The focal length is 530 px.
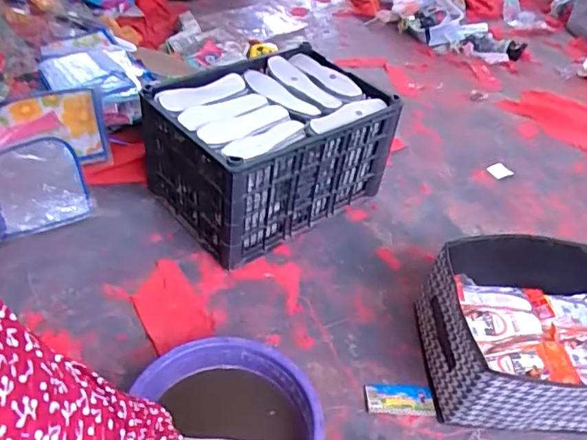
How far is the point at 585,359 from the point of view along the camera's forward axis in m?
1.02

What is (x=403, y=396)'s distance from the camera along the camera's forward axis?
0.97 metres

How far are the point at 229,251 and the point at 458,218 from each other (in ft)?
1.98

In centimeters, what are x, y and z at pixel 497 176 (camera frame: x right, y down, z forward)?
(60.4, -12.9, 157.7)

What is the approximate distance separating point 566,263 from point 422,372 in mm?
381

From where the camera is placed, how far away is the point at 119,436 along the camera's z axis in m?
0.30

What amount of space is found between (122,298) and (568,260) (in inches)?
35.97

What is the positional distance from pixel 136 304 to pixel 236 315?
20.9cm

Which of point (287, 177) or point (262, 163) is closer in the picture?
point (262, 163)

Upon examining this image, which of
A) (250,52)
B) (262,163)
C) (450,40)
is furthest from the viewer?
(450,40)

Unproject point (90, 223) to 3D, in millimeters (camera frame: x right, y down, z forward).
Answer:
(-480, 9, 1257)

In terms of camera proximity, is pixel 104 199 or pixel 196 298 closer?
pixel 196 298

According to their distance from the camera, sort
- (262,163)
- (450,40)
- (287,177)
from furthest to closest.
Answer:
(450,40) → (287,177) → (262,163)

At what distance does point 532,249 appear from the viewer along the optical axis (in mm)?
1077

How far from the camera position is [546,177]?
4.945 ft

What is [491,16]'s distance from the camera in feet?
8.13

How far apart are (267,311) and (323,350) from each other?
0.14 metres

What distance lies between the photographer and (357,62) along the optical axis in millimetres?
2013

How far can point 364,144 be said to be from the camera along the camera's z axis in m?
1.23

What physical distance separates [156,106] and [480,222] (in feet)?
2.77

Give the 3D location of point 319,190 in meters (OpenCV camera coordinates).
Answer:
(0.060, -0.068, 1.238)

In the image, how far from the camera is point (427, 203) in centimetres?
138.1
